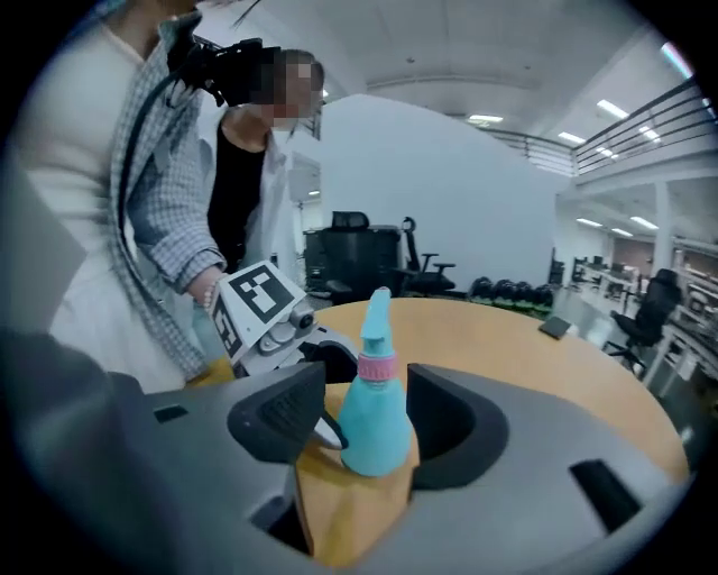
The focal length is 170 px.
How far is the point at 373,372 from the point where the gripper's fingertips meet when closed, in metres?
0.02

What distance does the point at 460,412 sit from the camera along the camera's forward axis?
5.1 cm

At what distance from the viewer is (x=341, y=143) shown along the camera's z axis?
253.5 cm

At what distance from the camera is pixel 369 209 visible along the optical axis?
8.668ft

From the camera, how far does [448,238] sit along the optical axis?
2.38 meters

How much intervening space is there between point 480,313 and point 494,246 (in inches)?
95.88

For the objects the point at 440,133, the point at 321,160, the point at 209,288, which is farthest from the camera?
the point at 321,160

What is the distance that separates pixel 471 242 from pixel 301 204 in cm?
269.8

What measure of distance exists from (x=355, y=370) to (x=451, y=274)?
272.1cm

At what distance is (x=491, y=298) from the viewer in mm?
2224

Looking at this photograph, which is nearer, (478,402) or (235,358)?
(478,402)

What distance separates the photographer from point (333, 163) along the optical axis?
2.69m

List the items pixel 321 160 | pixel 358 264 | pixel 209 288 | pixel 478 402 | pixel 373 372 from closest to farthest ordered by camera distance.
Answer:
1. pixel 478 402
2. pixel 373 372
3. pixel 209 288
4. pixel 358 264
5. pixel 321 160

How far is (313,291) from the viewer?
2.74 m

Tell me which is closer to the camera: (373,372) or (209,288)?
(373,372)

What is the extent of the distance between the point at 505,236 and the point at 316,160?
3.66 meters

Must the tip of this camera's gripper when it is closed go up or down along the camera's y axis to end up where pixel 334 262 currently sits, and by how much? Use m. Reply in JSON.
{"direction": "up", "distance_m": 0.244}

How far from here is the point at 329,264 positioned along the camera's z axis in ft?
4.99

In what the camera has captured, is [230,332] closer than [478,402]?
No

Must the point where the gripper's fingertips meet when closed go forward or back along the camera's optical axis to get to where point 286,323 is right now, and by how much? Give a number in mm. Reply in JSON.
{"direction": "forward", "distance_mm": 56}

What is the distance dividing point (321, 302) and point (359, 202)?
1744 millimetres

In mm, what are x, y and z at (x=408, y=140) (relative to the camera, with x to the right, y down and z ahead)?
(720, -2232, 2144)

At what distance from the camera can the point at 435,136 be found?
199.7 cm

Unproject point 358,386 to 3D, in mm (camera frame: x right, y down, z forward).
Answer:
(-3, 80, 118)

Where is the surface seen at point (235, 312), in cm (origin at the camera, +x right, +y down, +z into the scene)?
(-10.4, 2.4, 11.7)

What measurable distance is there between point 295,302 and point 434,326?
15.36 inches

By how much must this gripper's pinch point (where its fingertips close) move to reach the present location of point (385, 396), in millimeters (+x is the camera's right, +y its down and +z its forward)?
(23, 31, 4)
